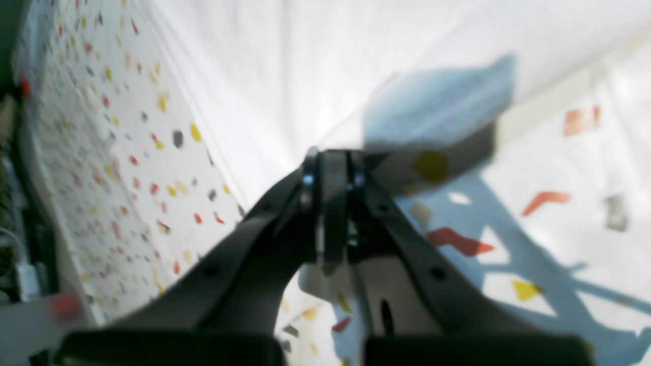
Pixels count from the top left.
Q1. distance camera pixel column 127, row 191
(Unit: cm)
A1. 23.9

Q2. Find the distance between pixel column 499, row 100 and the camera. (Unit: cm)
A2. 8.1

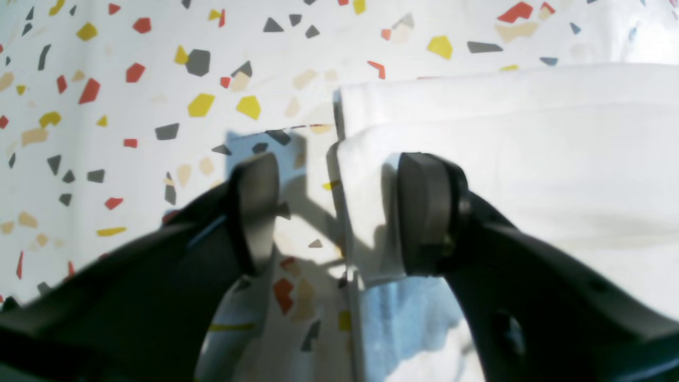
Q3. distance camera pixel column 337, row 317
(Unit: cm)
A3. 13.1

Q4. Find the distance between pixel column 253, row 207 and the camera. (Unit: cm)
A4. 8.8

